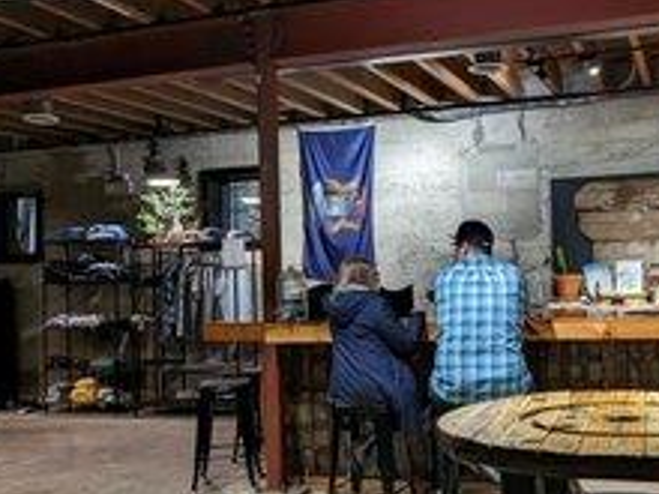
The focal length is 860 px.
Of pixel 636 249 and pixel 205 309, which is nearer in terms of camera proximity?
pixel 636 249

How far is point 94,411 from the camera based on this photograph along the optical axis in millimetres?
10329

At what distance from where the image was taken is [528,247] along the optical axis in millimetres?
8683

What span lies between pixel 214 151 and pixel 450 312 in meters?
6.37

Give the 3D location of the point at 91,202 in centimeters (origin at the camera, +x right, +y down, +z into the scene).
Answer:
(-285, -56, 1101)

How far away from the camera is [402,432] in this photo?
4933 mm

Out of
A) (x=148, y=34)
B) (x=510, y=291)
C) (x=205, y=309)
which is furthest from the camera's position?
(x=205, y=309)

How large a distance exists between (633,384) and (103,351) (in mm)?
7384

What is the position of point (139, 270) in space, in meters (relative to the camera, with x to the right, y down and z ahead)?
(-2.14, 0.27, 10.36)

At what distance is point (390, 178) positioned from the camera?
937cm

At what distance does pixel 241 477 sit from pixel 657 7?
4.18m

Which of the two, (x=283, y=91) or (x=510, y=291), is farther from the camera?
(x=283, y=91)

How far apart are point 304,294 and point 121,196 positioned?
18.4 feet

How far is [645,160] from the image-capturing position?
8.14 meters

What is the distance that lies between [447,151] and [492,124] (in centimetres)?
57

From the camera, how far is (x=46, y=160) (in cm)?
1126

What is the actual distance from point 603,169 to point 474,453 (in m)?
6.79

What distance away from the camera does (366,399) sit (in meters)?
4.76

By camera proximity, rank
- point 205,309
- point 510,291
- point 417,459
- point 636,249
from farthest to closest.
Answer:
1. point 205,309
2. point 636,249
3. point 417,459
4. point 510,291

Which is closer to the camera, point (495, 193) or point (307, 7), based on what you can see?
point (307, 7)

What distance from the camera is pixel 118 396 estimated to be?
10247 mm

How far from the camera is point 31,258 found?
11.3 meters

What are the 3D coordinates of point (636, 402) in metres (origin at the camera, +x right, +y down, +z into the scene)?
(0.99, 0.50, 2.65)
